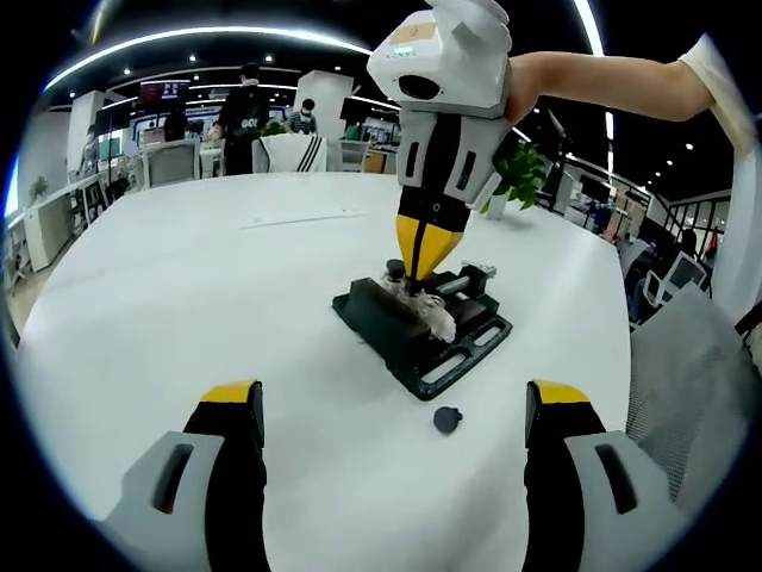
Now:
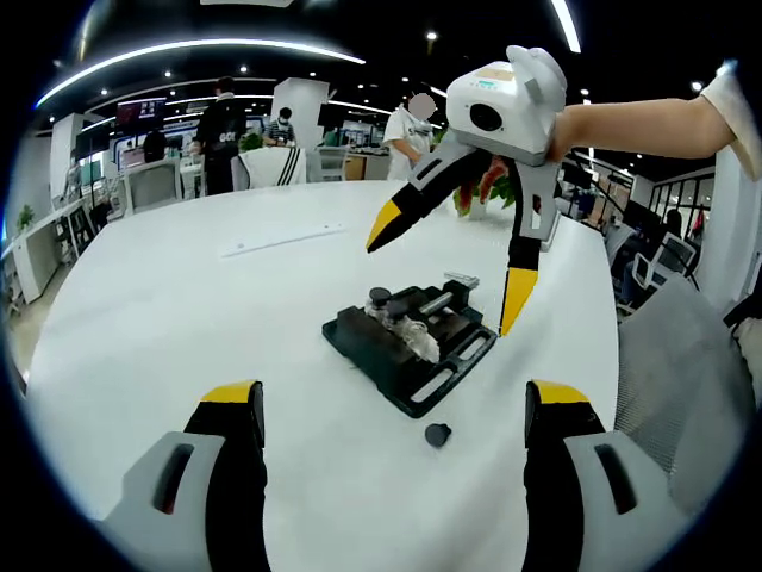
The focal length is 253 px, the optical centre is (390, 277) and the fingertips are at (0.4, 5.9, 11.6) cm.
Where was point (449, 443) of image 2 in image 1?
[460, 429]
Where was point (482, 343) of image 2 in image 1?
[497, 332]
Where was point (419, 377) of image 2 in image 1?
[431, 357]
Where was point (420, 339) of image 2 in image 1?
[437, 314]
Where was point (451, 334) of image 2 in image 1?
[466, 317]
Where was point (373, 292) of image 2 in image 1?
[390, 263]
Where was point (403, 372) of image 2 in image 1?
[414, 349]
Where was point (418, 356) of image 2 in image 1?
[432, 334]
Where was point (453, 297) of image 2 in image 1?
[469, 282]
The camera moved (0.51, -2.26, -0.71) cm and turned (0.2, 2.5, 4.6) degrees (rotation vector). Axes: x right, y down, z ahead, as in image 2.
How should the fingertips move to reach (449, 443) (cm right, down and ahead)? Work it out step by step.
Match in image 1: (460, 429)
Lens distortion: too large to triangulate
Depth by eye ~ 15.8 cm
Right of the camera ~ 4.5 cm
Down from the camera ~ 12.7 cm
From the fingertips = (right, down, depth) - fingertips = (4.5, 12.7, 15.8) - (0.4, 5.9, 11.6) = (4.1, 6.8, 4.2) cm
Between the fingers? no
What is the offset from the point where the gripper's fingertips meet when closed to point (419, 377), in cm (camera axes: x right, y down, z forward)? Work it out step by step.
Match in image 1: (431, 357)
Lens distortion: too large to triangulate
Depth by eye ~ 20.5 cm
Right of the camera ~ 2.6 cm
Down from the camera ~ 8.6 cm
From the fingertips = (right, down, depth) - fingertips = (2.6, 8.6, 20.5) - (0.4, 5.9, 11.6) = (2.2, 2.7, 8.9) cm
Between the fingers? no
